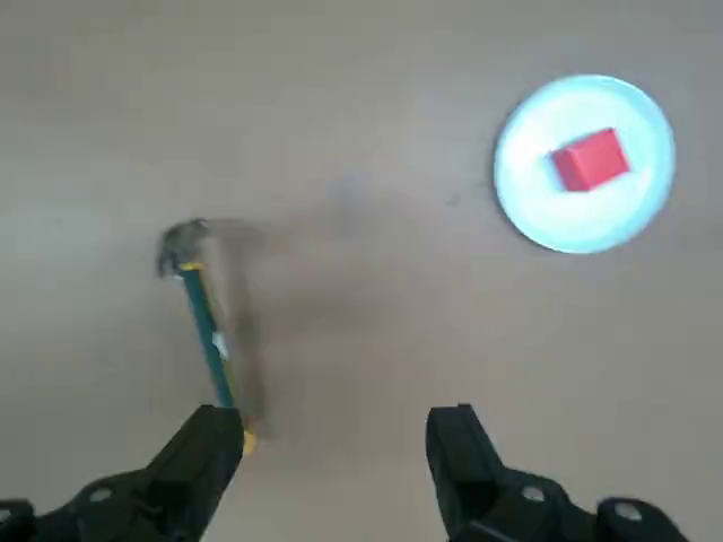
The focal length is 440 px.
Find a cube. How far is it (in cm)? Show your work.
Pixel: (586, 158)
Endpoints: (581, 139), (601, 186)
Apparent size = √((601 - 581)² + (186 - 139)²) = 51 px
Real size ≈ 5.1 cm
Distance = focal length · real size / apparent size = 440 · 5.1 / 51 = 44.0 cm
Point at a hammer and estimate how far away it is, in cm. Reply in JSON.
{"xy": [203, 321], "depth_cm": 47.0}
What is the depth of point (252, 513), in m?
0.57
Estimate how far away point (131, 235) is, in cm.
50.9
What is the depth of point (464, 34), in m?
0.46
